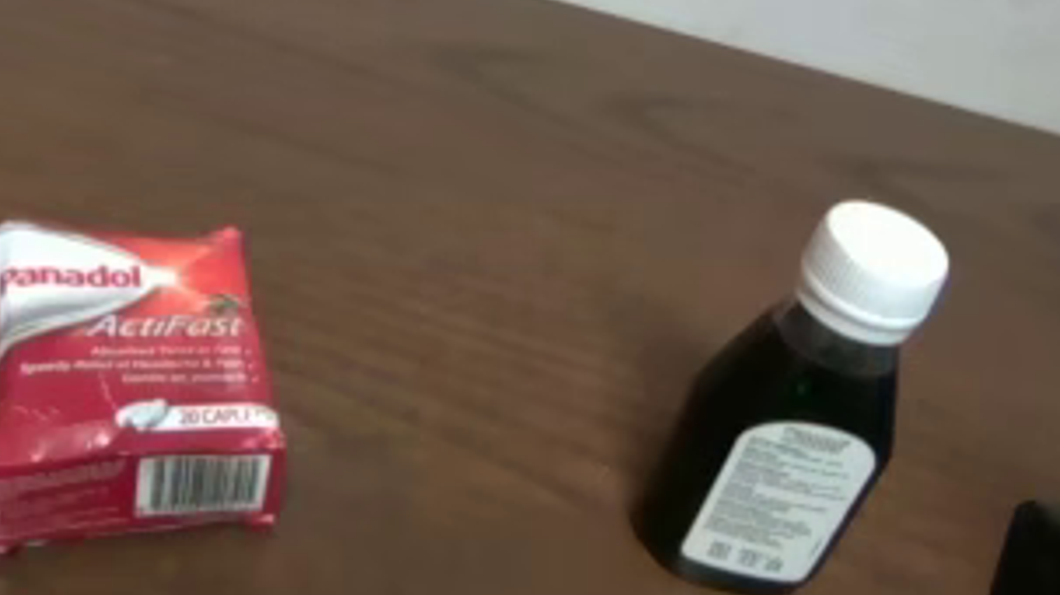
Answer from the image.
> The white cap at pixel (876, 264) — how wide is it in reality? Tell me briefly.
roughly 30 mm
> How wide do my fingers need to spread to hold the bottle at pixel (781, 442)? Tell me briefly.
Around 46 mm across.
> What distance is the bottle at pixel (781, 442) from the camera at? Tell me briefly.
277 mm from the camera.
